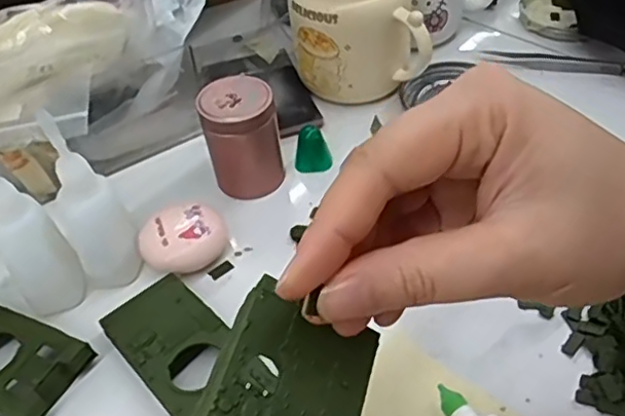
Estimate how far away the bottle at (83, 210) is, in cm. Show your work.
Edge pixels: (37, 114), (135, 280)
True size ≈ 10.0 cm
Size in pixels = √((135 − 37)² + (280 − 114)²) = 193 px
Focal length ≈ 620 px
Depth = focal length × true size / size in pixels = 620 × 10.0 / 193 = 32.1 cm
